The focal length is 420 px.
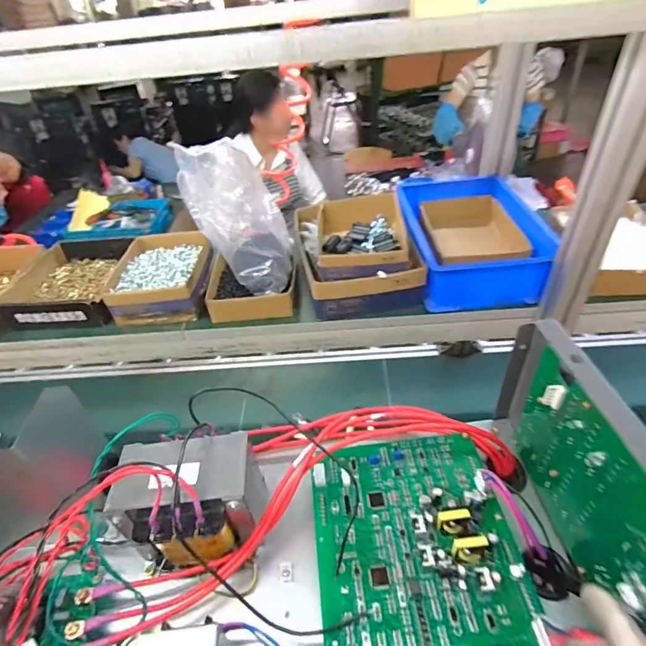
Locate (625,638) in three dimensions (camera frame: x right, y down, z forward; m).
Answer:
(0.171, 0.178, 0.235)

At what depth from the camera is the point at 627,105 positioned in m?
0.419

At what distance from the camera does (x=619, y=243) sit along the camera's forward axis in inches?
27.39

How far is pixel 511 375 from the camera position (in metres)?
0.438

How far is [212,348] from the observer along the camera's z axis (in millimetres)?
686

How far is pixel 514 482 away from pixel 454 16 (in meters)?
0.439

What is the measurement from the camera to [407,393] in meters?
1.153

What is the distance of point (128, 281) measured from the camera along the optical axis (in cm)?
67.2

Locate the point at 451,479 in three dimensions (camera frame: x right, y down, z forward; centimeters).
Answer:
(12.7, 15.5, 41.3)

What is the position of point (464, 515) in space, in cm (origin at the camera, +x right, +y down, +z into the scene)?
(12.3, 16.7, 36.1)

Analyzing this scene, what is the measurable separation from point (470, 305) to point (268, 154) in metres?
1.391

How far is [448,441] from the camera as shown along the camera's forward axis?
1.452 feet

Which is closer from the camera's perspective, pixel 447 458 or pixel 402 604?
pixel 402 604

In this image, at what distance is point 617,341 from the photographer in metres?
1.197

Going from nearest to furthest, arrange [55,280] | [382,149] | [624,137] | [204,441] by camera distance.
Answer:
[204,441] → [624,137] → [55,280] → [382,149]

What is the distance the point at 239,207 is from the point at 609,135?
47.5 cm

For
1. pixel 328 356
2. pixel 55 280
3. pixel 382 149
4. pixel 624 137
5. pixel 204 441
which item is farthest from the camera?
pixel 382 149

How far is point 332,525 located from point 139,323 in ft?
1.482

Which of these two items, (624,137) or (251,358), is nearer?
(624,137)

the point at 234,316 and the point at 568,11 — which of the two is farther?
the point at 234,316

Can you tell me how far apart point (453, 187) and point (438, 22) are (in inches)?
18.75

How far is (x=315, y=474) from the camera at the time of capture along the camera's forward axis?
417 millimetres

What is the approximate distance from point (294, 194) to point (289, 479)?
171.2 cm
